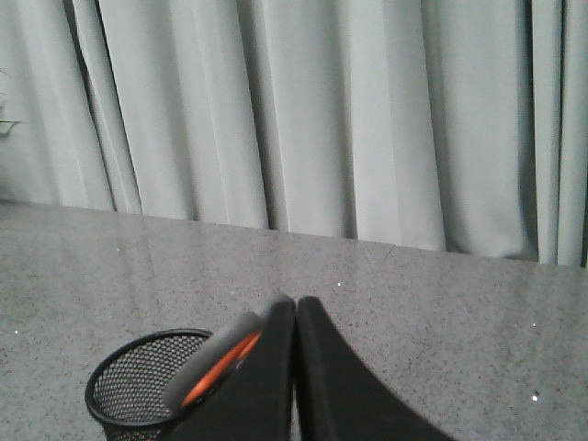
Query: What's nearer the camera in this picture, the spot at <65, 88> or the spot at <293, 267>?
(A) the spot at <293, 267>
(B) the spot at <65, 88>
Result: (A) the spot at <293, 267>
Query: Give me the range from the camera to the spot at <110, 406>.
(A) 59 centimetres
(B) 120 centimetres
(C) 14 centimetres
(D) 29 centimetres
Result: (D) 29 centimetres
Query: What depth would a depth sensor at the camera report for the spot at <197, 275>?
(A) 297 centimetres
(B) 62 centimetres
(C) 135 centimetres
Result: (B) 62 centimetres
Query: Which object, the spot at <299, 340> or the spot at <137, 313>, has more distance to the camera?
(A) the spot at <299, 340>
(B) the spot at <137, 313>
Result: (B) the spot at <137, 313>
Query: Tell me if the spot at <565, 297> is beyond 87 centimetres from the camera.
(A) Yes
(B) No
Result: (B) No
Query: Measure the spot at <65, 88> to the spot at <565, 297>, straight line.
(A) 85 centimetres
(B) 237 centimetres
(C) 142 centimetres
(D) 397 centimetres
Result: (A) 85 centimetres
